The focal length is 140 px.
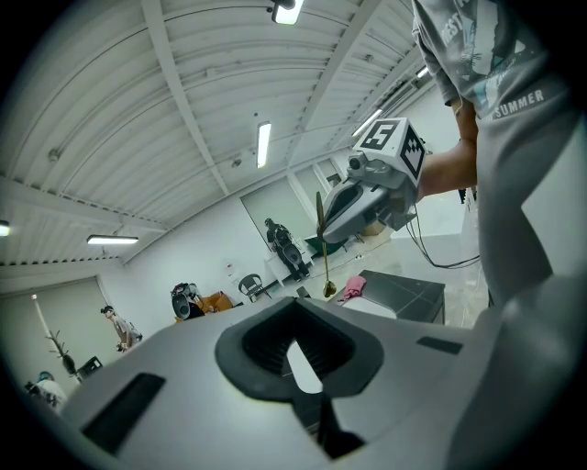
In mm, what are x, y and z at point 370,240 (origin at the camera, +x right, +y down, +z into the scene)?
(1717, 156, 2906)

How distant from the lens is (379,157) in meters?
0.159

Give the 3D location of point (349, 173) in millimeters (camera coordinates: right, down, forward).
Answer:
(95, -102, 217)

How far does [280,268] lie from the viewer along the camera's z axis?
3.221m

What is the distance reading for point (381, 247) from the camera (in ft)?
7.690

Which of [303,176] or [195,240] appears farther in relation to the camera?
[303,176]

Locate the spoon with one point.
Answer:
(329, 289)

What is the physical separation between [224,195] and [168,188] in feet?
4.682

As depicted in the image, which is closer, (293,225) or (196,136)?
(196,136)

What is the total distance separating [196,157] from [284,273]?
2.922m

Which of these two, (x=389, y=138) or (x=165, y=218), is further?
(x=165, y=218)

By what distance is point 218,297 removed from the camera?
304.7 centimetres

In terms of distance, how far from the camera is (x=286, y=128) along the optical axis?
2285 mm

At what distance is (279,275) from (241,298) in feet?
3.576

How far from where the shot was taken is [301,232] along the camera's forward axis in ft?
13.166

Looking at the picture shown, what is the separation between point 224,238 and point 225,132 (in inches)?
97.39

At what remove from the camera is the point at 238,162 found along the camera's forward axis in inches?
80.68

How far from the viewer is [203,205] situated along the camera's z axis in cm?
306.2
